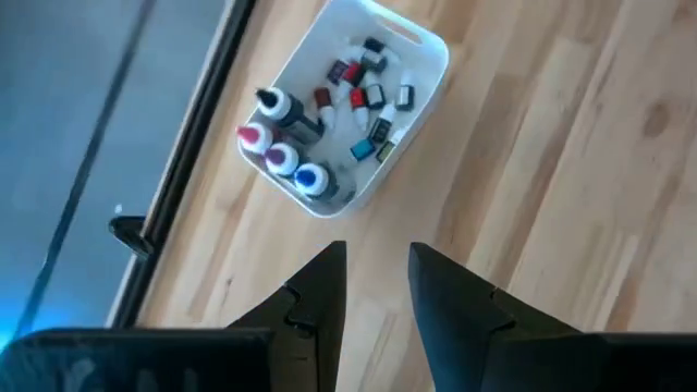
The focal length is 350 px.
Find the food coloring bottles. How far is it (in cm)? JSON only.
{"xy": [310, 142], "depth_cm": 41.2}
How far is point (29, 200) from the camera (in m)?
1.735
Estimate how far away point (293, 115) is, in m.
0.346
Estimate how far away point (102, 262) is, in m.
1.570
